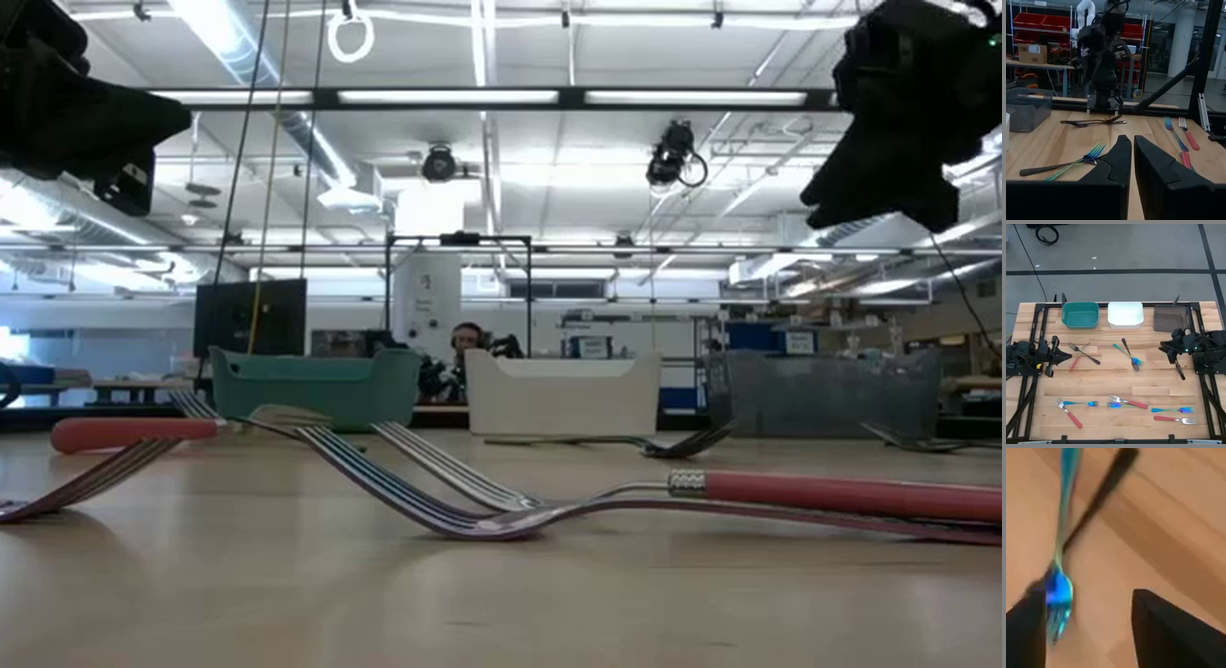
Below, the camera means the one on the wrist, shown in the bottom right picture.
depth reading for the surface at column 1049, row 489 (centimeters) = 34.4
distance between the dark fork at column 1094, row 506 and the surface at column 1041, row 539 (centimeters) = 5.3
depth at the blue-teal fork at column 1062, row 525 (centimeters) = 32.1
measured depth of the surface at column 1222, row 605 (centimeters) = 26.4
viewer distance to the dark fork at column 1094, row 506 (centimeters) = 32.2
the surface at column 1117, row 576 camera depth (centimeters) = 29.0
